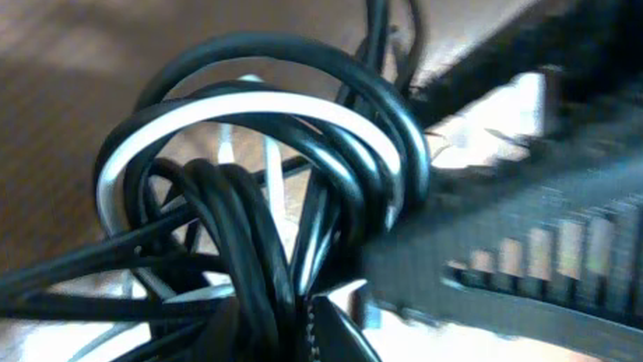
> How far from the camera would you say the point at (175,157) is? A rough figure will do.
16cm
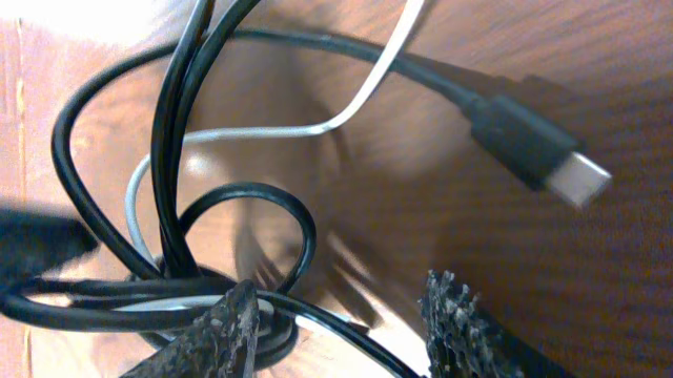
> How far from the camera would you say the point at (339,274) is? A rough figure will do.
12cm
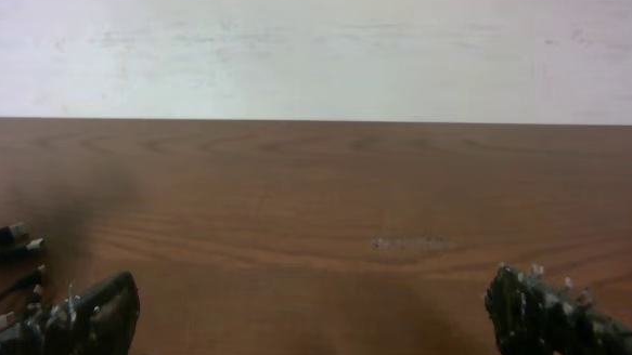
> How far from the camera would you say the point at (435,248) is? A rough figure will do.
34cm
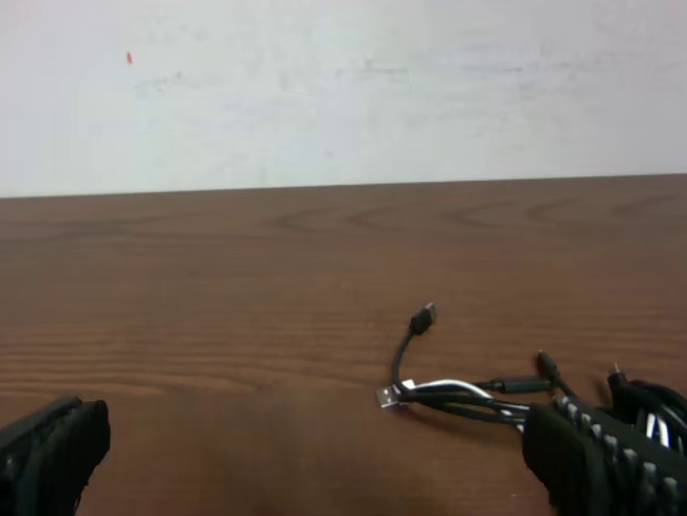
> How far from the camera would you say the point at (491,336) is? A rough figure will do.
36cm
